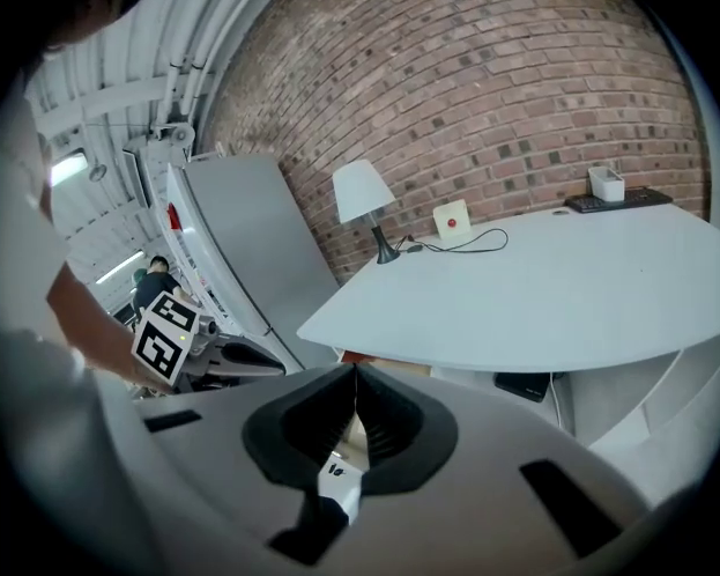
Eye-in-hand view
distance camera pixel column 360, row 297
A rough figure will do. Depth: 19 inches.
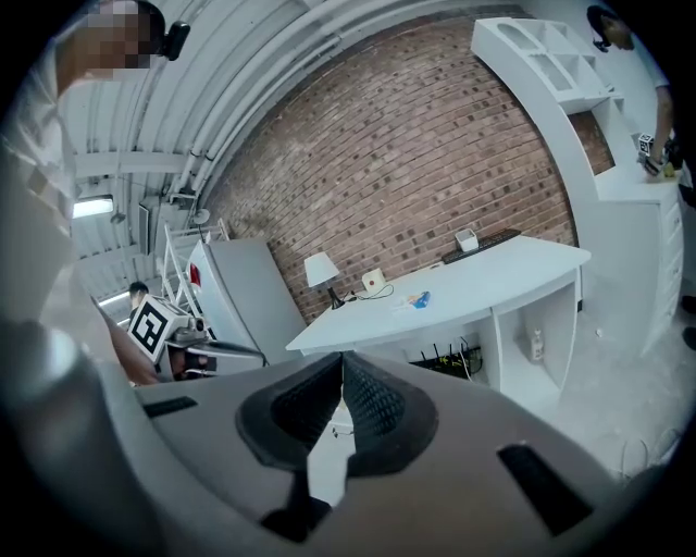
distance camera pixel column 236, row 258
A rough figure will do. Depth: 41 inches.
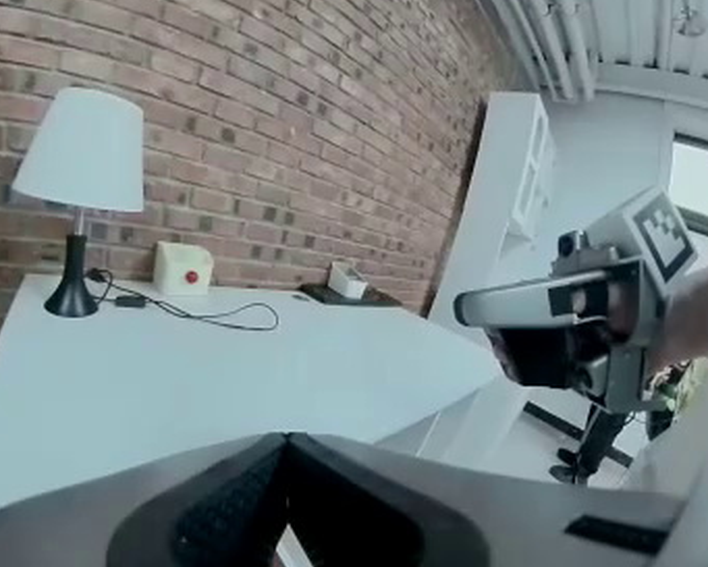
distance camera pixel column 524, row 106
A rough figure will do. Depth: 57 inches.
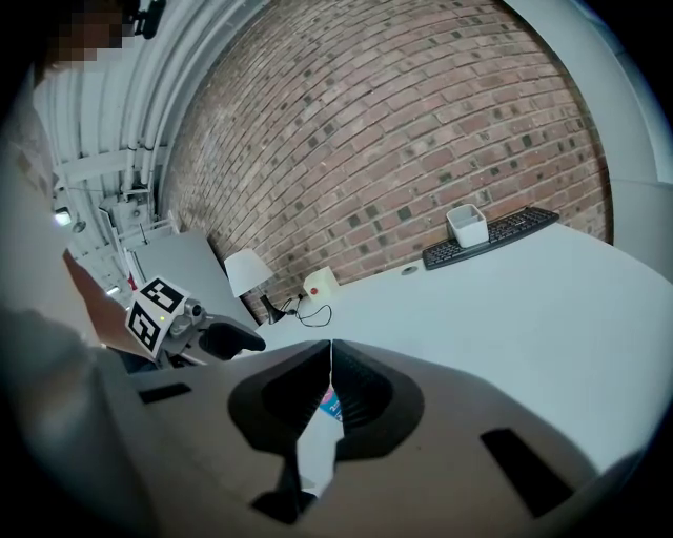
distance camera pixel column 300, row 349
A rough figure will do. Depth: 4 inches.
